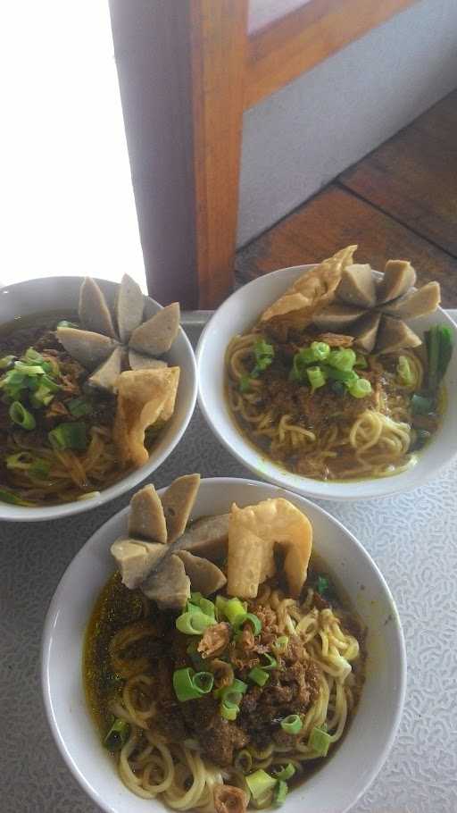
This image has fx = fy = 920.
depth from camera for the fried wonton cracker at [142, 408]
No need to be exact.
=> 60cm
